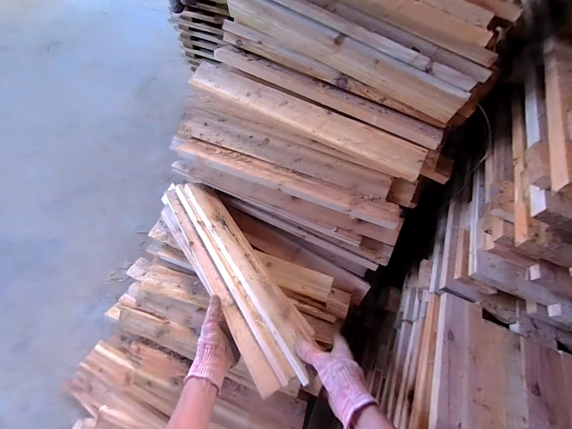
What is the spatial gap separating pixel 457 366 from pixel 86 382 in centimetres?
99.6

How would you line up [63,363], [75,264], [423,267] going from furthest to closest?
[75,264]
[63,363]
[423,267]

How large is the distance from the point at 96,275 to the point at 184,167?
3.130ft

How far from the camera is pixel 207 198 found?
24.09 inches

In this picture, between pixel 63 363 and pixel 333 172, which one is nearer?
pixel 333 172

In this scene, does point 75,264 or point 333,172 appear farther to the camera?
point 75,264

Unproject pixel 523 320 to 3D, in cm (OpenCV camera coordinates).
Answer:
(41.2, 18.4, 44.5)

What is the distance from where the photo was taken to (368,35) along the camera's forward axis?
43.8 cm

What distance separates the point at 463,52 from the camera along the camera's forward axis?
414 mm

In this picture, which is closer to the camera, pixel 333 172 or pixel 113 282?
pixel 333 172

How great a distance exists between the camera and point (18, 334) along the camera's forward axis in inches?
41.33

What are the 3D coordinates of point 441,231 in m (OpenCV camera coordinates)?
(0.350, 0.039, 0.580)

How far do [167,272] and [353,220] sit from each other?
47.1 centimetres

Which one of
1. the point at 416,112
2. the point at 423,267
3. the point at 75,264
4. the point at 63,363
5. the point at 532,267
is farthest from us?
the point at 75,264

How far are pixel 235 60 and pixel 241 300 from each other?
51.1 centimetres

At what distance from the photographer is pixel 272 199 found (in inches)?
23.50

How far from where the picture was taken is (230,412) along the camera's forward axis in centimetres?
64.9

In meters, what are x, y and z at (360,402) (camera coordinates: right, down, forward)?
(0.098, 0.247, 0.336)

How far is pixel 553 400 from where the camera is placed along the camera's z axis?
0.373 m

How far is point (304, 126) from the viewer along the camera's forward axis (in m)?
0.513

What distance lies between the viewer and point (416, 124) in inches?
19.86

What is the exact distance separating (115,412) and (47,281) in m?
0.741

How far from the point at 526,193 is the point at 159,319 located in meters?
0.777
